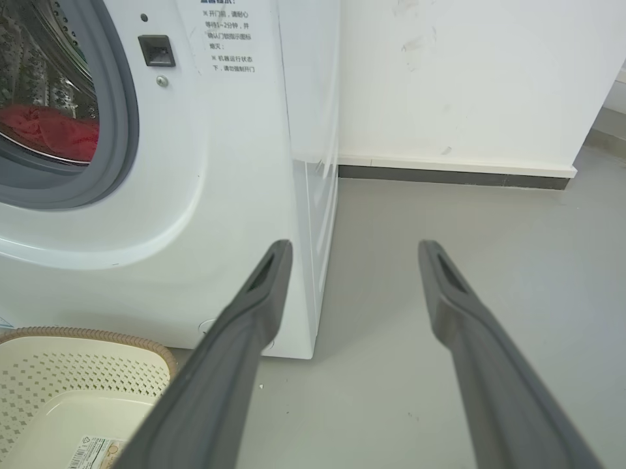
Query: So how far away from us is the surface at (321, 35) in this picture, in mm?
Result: Looks like 408 millimetres.
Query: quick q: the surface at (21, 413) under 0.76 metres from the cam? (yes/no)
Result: Yes.
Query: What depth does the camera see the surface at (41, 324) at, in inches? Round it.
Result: The camera is 23 inches from the surface at (41, 324).
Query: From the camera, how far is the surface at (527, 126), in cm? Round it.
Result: Its depth is about 77 centimetres.
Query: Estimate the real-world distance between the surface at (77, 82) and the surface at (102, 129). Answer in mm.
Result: ~478 millimetres
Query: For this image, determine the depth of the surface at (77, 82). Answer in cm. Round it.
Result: The surface at (77, 82) sits about 66 centimetres away.
